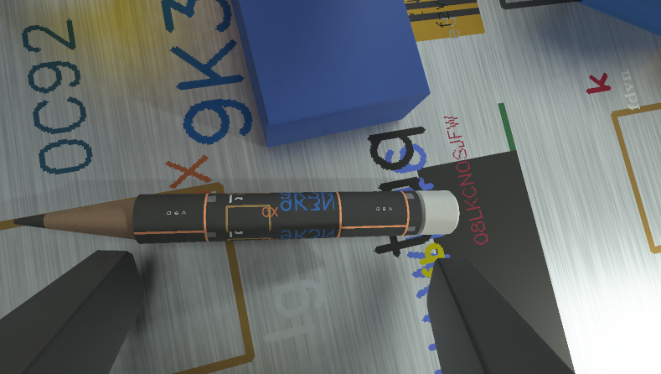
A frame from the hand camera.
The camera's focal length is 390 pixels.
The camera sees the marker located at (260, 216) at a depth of 9.5cm.
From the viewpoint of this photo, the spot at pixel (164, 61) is 10.9cm away.
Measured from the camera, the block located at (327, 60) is 9.4cm away.
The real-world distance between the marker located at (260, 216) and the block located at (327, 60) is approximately 4.1cm.
